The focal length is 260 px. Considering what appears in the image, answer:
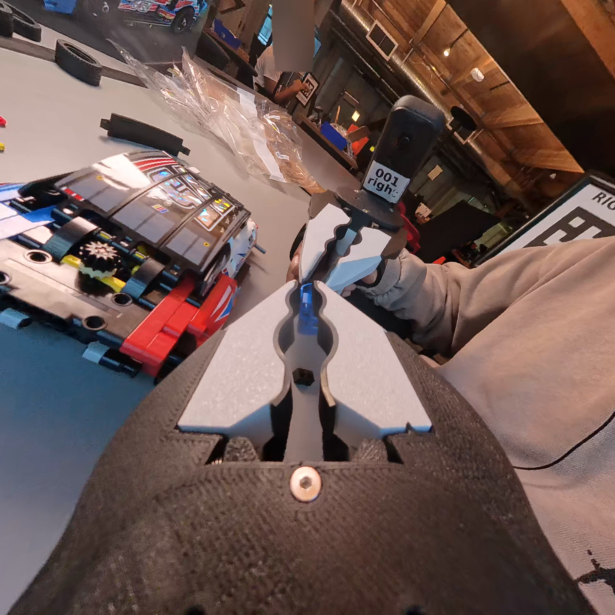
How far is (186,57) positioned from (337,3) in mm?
6832

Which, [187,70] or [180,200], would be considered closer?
[180,200]

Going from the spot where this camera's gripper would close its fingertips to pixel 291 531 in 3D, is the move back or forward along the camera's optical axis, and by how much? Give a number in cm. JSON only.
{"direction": "back", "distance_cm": 10.9}

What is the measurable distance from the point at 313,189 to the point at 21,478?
0.687 m

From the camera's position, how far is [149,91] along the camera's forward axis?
44.6 centimetres

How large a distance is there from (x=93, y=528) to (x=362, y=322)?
0.288ft

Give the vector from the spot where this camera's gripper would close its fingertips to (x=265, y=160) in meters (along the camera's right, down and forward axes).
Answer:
(-0.085, -0.284, 0.370)

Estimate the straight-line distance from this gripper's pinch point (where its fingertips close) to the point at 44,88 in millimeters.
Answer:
357

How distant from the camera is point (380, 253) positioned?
0.199 metres

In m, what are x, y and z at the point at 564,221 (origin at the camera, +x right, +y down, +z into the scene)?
(0.610, -0.204, 0.612)

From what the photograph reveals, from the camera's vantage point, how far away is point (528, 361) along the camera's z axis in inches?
9.72

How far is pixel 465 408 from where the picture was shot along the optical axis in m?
0.069

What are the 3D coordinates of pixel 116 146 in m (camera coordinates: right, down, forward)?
(-0.203, -0.170, 0.273)

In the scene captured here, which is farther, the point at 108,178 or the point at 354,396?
the point at 108,178

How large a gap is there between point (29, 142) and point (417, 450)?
0.326 meters

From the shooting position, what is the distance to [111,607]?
0.121 feet

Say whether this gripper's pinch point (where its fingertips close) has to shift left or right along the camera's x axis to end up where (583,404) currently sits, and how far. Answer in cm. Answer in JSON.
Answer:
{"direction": "right", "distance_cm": 21.5}

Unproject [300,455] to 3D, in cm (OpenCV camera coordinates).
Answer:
(-0.5, 9.8, 17.1)

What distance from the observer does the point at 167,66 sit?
522 millimetres

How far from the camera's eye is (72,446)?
108mm

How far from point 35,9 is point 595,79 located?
15.449 ft

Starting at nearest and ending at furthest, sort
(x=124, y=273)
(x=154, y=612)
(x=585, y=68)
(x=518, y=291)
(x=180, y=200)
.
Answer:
1. (x=154, y=612)
2. (x=124, y=273)
3. (x=180, y=200)
4. (x=518, y=291)
5. (x=585, y=68)

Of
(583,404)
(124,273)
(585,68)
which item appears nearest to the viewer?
(124,273)

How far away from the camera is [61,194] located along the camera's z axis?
117mm

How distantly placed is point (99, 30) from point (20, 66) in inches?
9.45

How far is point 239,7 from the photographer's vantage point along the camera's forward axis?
2.594 meters
